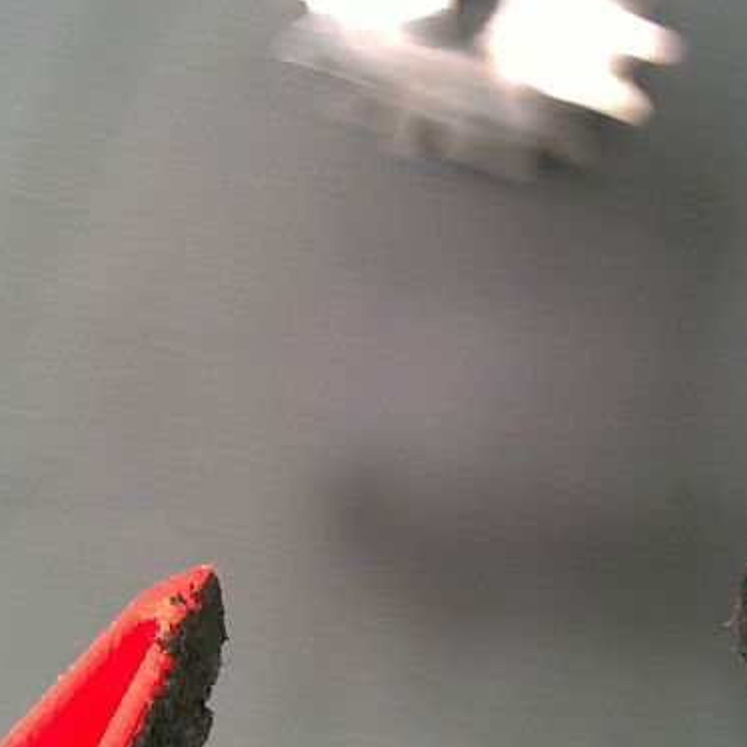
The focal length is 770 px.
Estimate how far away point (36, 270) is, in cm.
12.9
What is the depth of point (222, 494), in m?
0.145
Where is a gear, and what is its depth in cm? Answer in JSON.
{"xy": [482, 32], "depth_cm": 11.1}
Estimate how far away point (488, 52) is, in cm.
11.3
